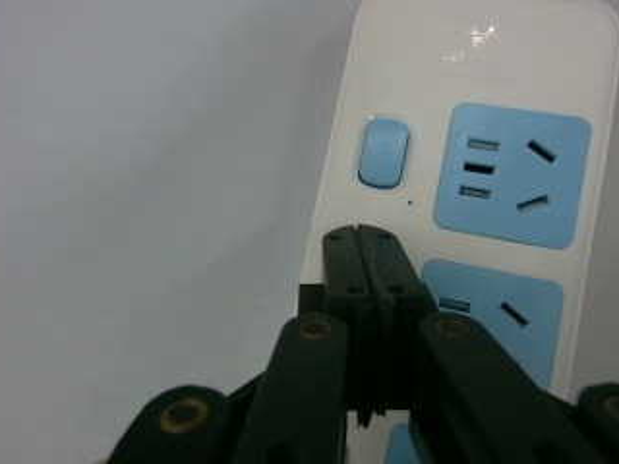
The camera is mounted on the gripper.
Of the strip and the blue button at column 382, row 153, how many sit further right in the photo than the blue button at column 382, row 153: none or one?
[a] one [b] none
a
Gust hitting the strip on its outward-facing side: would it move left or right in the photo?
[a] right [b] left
b
